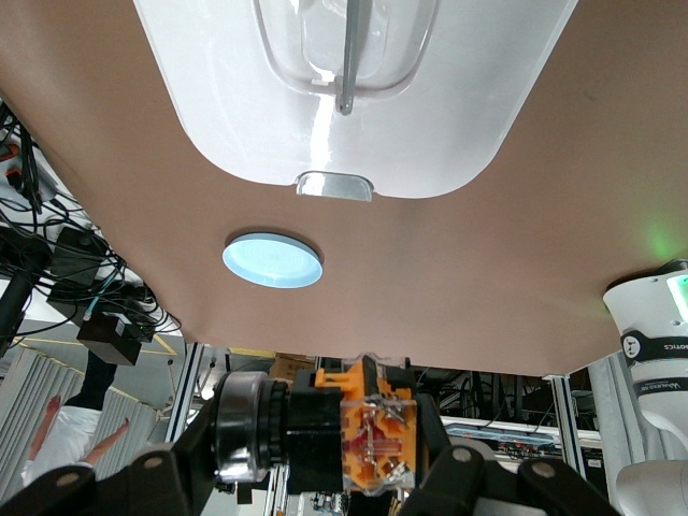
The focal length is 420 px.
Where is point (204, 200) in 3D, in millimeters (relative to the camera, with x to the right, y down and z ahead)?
(-222, -93, 650)

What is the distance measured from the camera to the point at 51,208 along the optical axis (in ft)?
2.37

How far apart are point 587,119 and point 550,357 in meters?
0.85

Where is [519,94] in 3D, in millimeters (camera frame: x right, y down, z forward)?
(110, -105, 262)

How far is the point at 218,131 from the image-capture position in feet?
1.01

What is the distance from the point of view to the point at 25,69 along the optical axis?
463mm

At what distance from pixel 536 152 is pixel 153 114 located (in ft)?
1.53

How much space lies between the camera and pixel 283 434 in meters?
0.13

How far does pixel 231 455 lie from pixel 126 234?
751mm

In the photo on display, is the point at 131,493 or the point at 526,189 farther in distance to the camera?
the point at 526,189

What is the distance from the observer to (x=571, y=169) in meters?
0.52

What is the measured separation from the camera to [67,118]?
0.52 m

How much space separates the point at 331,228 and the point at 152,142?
0.953 ft

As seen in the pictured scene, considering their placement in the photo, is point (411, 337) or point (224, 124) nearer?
point (224, 124)

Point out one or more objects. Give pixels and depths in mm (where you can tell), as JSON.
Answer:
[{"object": "box lid", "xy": [355, 97]}, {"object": "switch", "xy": [378, 439], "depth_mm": 130}]

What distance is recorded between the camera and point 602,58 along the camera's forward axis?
1.280 feet

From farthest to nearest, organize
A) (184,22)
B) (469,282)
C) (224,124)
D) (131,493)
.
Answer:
(469,282)
(224,124)
(184,22)
(131,493)

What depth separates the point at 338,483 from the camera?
0.13 metres
